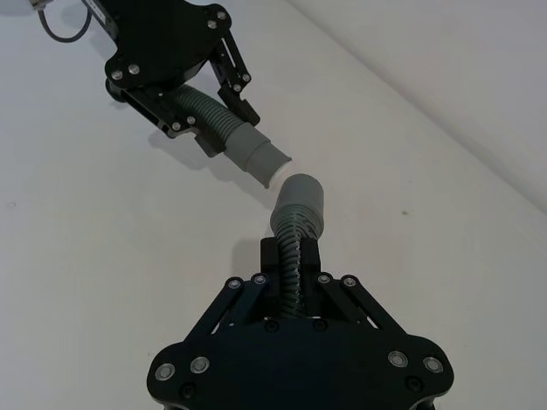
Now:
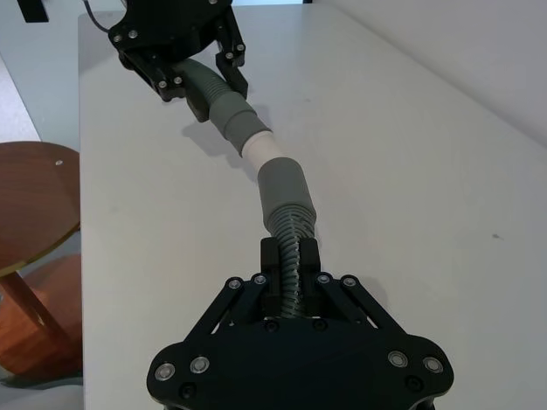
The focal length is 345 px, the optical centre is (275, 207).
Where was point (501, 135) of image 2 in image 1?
[412, 120]
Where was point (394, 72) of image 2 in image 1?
[316, 50]
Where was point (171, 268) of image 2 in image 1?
[90, 269]
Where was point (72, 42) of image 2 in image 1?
out of view
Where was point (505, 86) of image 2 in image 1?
[414, 73]
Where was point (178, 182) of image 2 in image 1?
[90, 168]
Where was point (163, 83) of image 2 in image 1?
moved
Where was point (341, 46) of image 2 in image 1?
[263, 16]
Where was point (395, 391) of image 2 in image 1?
on the gripper
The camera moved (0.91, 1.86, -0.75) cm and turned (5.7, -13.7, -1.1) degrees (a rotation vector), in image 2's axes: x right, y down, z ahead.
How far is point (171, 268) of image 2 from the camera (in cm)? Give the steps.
Same point in image 1: (90, 269)
Lens distortion: small
Without the rotation = (90, 269) rotated by (-5.7, 13.7, 1.1) degrees = (182, 295)
Shift in y = 295 - 268 = 27 px
Pixels from centre = 295 - 207 = 88 px
Depth = (focal length * move down - pixels from centre * move ahead) / shift = (345 * 1.86 - 88 * (-0.75)) / 27 = (641.7 - (-66)) / 27 = 707.7 / 27 = 26.2 cm
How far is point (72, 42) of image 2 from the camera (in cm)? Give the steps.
Same point in image 1: out of view, so can't triangulate
Depth by eye ~ 77.5 cm
